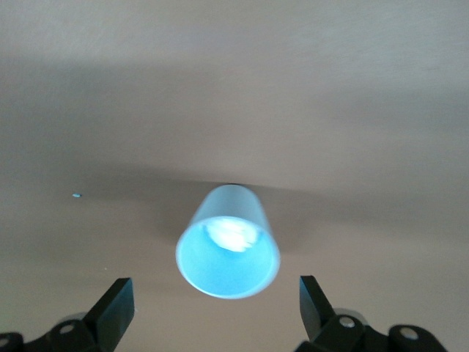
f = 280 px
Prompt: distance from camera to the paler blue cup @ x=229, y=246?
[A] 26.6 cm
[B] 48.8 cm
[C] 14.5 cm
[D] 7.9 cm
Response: A

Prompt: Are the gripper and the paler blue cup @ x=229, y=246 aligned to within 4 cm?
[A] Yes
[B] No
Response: A

